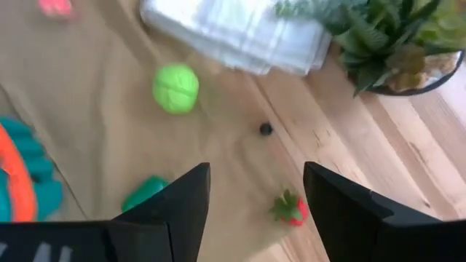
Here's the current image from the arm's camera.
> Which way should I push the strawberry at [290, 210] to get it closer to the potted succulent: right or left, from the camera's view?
Right.
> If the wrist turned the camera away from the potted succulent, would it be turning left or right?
Left.
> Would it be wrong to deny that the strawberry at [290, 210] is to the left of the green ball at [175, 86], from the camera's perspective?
No.
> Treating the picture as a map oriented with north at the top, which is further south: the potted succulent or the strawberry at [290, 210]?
The strawberry.
